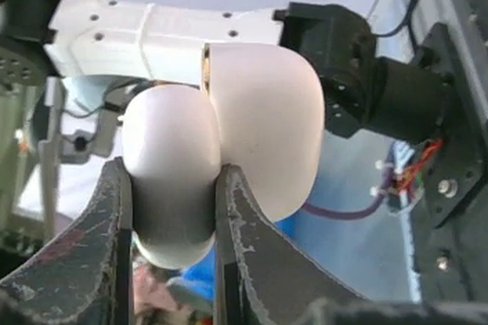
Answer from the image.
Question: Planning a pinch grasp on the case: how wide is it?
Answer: About 1.8 centimetres across.

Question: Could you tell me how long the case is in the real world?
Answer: It's about 4.1 centimetres long.

